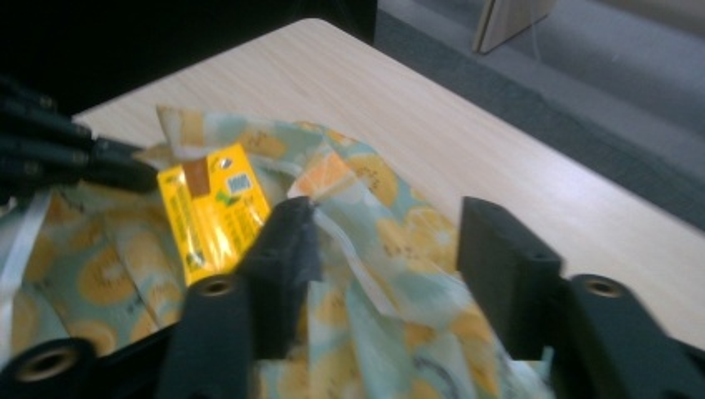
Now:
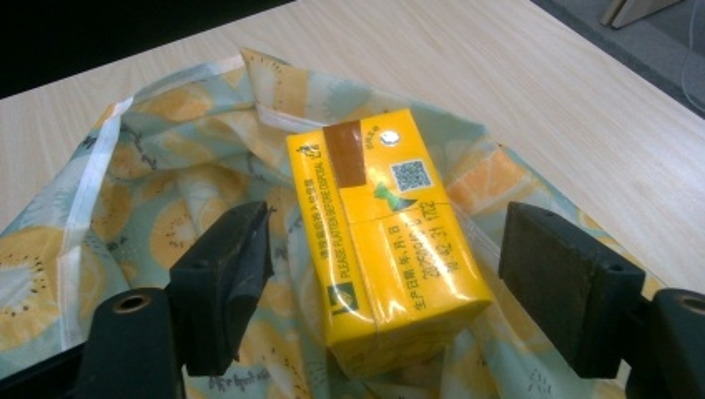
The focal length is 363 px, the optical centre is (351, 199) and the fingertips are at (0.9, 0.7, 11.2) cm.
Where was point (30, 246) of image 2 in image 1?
out of view
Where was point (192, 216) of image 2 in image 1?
[120, 257]
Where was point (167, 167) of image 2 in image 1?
[93, 208]
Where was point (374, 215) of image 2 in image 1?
[214, 210]
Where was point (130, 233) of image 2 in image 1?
[60, 280]
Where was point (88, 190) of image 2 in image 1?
[21, 251]
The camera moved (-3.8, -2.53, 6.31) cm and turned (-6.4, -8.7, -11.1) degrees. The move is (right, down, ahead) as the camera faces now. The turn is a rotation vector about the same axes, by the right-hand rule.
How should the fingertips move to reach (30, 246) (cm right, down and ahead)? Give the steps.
In image 1: out of view, so can't triangulate
Depth by eye ≈ 13.5 cm
Right of the camera ≈ -12.1 cm
Down from the camera ≈ 1.8 cm
Offset = (right, down, depth) - fingertips = (-12.1, 1.8, 13.5) - (0.9, 0.7, 11.2) = (-13.0, 1.1, 2.3) cm
Between the fingers? no
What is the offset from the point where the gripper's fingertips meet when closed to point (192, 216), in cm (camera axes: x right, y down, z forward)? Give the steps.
In image 1: (120, 257)
Lens distortion: small
Without the rotation = (120, 257) rotated by (6.4, 8.7, 11.1) degrees = (189, 177)
Parallax in y = 177 - 216 = -39 px
Pixels from centre = 177 - 199 = -22 px
Depth = (focal length × move down - pixels from centre × move ahead) / parallax = (363 × (-2.53) - (-22) × 6.31) / (-39) = (-918.39 - (-138.82)) / (-39) = -779.57 / (-39) = 20.0 cm
Right of the camera ≈ -8.9 cm
Down from the camera ≈ 1.0 cm
Offset = (right, down, depth) - fingertips = (-8.9, 1.0, 20.0) - (0.9, 0.7, 11.2) = (-9.8, 0.3, 8.8) cm
Between the fingers? no
